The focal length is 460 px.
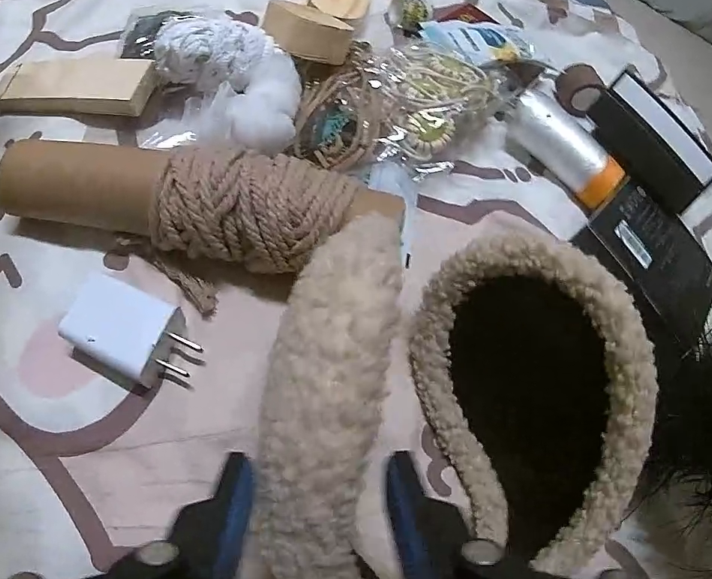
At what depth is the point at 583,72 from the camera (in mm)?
319

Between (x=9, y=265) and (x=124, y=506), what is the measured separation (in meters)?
0.137

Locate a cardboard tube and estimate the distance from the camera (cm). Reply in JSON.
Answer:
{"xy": [79, 182], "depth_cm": 17.8}

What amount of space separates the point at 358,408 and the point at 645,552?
238mm

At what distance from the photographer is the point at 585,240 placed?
0.239 meters

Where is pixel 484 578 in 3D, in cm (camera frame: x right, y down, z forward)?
(2.4, 4.9, 6.6)

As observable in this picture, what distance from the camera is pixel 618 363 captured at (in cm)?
13.5

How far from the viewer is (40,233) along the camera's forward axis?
0.651 feet

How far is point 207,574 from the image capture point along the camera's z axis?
68 mm

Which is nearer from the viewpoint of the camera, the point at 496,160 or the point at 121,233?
the point at 121,233

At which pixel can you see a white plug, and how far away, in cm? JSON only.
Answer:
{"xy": [116, 337], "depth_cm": 16.9}

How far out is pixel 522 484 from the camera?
18.9 centimetres

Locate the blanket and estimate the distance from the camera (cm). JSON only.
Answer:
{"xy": [34, 375], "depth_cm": 17.0}

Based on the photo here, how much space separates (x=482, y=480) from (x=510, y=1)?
0.430 metres

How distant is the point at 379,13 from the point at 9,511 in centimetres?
40.8

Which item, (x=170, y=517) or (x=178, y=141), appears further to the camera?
(x=178, y=141)

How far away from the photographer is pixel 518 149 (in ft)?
0.996

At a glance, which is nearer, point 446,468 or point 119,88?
point 446,468

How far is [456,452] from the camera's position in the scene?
19.7 centimetres

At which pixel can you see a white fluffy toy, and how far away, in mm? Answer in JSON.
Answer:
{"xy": [238, 67], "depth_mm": 234}

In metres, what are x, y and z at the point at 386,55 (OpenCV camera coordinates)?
(0.023, -0.154, 0.275)
